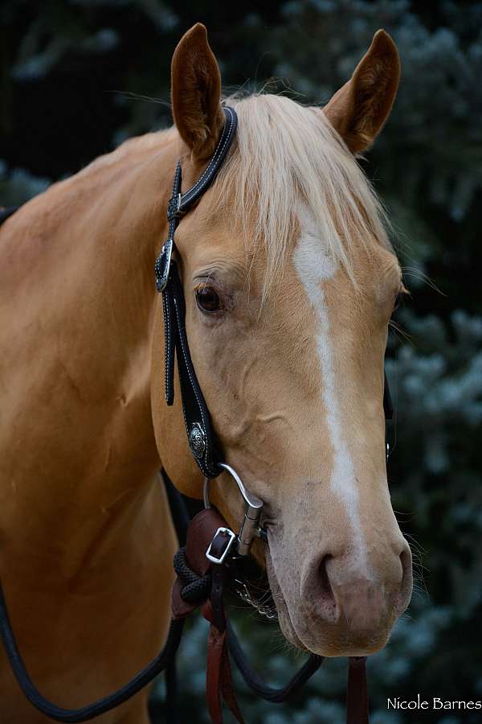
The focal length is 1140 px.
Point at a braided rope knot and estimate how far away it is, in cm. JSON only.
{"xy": [191, 580], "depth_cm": 127.6}
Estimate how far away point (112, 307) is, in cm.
136.0
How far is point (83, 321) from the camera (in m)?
1.379
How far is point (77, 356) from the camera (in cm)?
138.1
